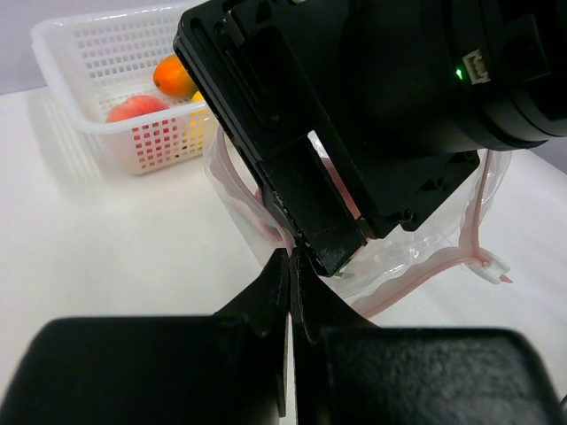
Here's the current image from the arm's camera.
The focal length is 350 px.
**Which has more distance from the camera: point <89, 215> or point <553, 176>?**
point <553, 176>

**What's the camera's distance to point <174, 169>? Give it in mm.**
roughly 443 mm

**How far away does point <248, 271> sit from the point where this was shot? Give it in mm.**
roughly 360 mm

